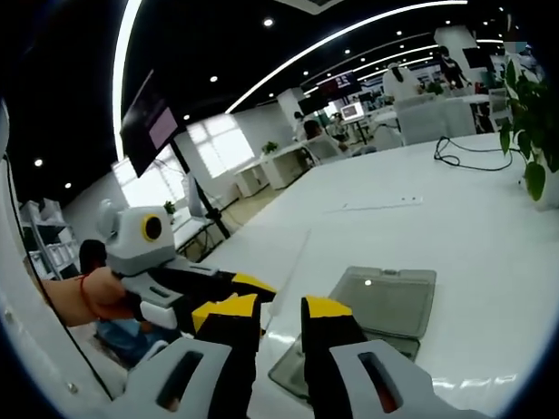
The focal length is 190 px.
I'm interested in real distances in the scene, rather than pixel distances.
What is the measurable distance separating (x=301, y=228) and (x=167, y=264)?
468 mm

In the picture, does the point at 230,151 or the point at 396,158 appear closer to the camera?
the point at 396,158

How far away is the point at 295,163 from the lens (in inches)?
167.91

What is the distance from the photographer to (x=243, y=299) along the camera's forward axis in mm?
89

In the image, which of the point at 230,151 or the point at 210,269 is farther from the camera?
the point at 230,151

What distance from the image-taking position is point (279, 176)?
4.01 metres

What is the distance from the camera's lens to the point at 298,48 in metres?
3.08

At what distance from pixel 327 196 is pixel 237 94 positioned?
5.13 metres

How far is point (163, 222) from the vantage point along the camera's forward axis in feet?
0.57

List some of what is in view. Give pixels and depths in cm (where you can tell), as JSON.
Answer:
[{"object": "divider", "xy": [286, 281]}, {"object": "box", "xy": [389, 298], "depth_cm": 22.8}]

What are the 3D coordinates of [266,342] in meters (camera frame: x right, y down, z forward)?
(-0.024, 0.236, 0.281)

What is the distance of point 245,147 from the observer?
5678 millimetres

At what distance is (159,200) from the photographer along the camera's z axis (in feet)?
13.54

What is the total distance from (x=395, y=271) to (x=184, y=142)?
5529 millimetres

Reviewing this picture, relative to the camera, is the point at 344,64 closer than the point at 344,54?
No

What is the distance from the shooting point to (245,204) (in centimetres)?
459.1

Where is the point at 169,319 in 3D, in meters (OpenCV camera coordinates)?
(-0.081, 0.080, 0.106)

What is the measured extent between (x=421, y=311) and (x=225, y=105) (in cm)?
618.4
